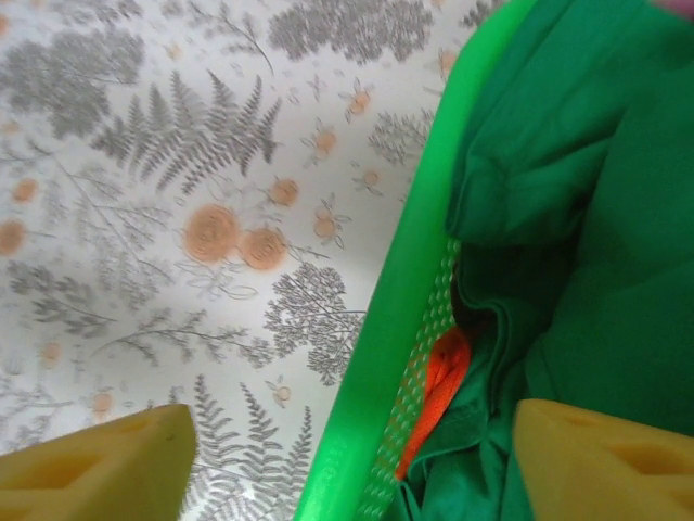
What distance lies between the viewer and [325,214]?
0.268 metres

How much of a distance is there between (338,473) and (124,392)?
19.5cm

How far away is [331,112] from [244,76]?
0.078 metres

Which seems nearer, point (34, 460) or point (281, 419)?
point (34, 460)

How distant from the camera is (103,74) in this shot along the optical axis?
0.343m

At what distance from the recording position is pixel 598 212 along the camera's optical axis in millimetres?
139

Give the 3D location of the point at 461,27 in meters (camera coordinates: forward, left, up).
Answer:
(0.277, -0.073, 0.153)

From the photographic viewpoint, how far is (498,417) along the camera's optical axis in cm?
15.1

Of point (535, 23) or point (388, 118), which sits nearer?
point (535, 23)

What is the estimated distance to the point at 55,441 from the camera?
7.3cm

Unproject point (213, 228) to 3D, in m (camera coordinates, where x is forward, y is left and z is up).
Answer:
(0.284, 0.092, 0.021)

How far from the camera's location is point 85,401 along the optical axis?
0.276 metres

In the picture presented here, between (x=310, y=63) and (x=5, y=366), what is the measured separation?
0.999ft

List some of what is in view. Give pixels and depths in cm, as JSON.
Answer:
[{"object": "basket", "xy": [403, 304], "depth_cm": 14.8}, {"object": "desk", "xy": [163, 163], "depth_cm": 30.7}, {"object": "dark green t-shirt", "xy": [586, 217], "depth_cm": 14.9}]

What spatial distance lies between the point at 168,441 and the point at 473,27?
0.294 m

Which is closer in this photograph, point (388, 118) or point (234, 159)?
point (388, 118)

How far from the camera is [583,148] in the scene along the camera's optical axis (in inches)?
5.84

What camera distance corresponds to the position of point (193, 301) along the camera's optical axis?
27.5 cm
